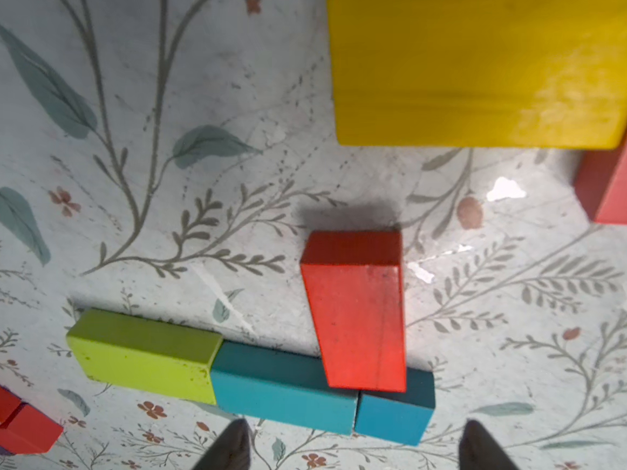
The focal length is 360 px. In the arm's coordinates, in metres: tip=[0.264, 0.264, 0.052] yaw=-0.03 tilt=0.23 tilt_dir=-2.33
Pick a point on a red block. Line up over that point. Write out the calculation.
Red block: pixel (356, 310)
Spot straight below the gripper: (377, 331)
Offset right in the picture ≈ -0.006 m
Offset up in the picture ≈ 0.009 m
Picture right, in the arm's axes = (cos(yaw), sin(yaw)) = (cos(-0.03), sin(-0.03)) = (1.000, -0.030)
Picture up, in the arm's axes = (-sin(yaw), cos(yaw)) = (0.030, 1.000)
Move = offset right × picture right + offset up × picture up = -0.006 × (1.000, -0.030) + 0.009 × (0.030, 1.000) = (-0.006, 0.009) m
Goal = tip + move = (0.264, 0.264) + (-0.006, 0.009) = (0.258, 0.273) m
Distance to move = √((-0.006)² + 0.009²) = 0.011 m
Lined up to begin with (within 0.02 m)? 0.011 < 0.02, so yes
